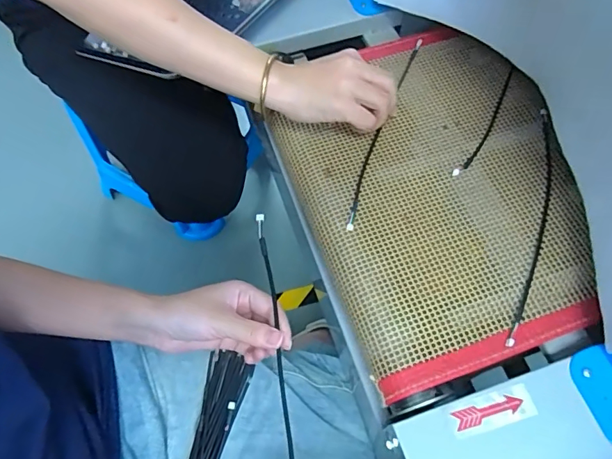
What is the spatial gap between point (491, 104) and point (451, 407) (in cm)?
34.1

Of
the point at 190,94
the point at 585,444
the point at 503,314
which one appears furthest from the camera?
the point at 190,94

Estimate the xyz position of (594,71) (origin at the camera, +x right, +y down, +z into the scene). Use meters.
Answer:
(0.231, -0.127, 0.366)

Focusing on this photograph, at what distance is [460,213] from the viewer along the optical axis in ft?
1.518

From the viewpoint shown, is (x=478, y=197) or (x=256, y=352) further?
(x=478, y=197)

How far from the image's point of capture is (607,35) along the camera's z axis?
0.335 meters

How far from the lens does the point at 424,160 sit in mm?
490

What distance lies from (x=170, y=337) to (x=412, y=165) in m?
0.299

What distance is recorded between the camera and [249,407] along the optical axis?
478 millimetres

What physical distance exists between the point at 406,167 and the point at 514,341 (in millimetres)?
202

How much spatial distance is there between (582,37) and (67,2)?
0.446 m

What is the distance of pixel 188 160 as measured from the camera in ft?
2.214

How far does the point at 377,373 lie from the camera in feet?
1.325

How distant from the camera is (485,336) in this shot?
40.3 cm

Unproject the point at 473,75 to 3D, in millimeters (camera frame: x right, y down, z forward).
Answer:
(200, -184, 545)

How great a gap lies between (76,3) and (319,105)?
0.789 ft

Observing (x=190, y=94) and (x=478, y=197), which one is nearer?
(x=478, y=197)

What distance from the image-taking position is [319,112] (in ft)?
1.473

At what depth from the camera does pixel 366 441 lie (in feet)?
1.694

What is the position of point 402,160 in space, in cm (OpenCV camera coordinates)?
(10.4, -7.4, 49.2)

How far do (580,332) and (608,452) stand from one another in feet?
0.338

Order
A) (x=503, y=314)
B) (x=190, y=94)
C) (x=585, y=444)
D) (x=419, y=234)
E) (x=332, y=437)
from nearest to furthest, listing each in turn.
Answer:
(x=585, y=444) < (x=503, y=314) < (x=419, y=234) < (x=332, y=437) < (x=190, y=94)

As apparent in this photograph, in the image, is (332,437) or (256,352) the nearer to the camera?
(256,352)
